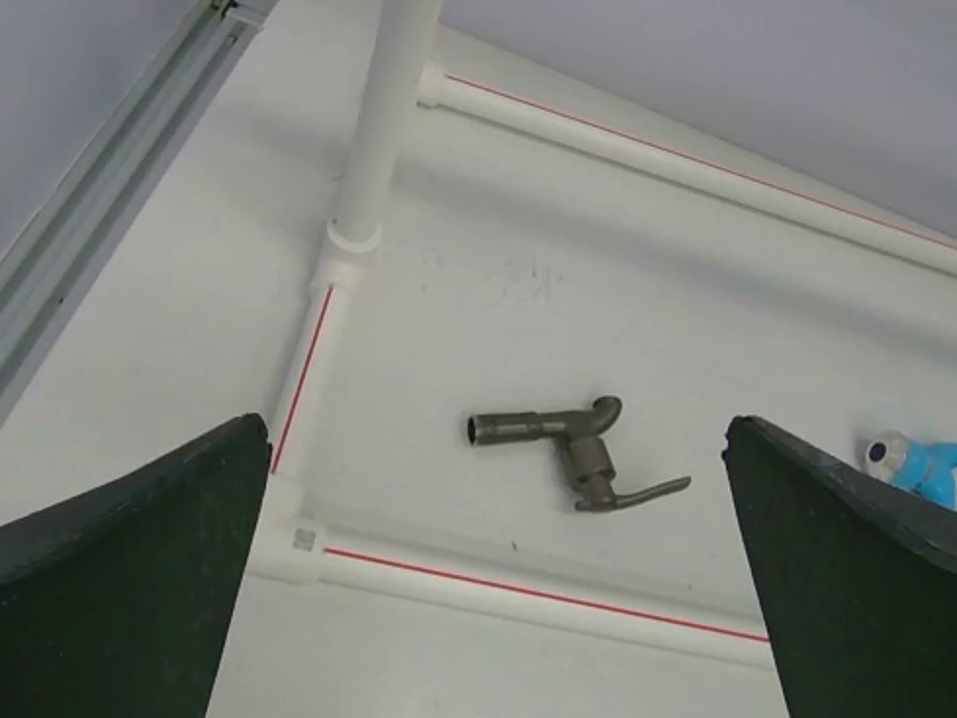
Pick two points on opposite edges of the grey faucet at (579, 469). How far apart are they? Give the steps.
Physical size ≈ 6.5 cm
Edge pixels: (571, 408), (586, 511)
Size in pixels = √((586 - 571)² + (511 - 408)²) = 104 px
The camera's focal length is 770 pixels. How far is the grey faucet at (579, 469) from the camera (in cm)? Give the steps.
Distance from the camera = focal length · physical size / size in pixels = 770 · 6.5 / 104 = 48.1 cm
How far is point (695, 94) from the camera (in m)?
0.67
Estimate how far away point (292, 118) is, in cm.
56.6
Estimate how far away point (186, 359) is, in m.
0.45
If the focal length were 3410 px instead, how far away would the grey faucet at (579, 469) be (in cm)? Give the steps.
Distance from the camera = focal length · physical size / size in pixels = 3410 · 6.5 / 104 = 213.1 cm
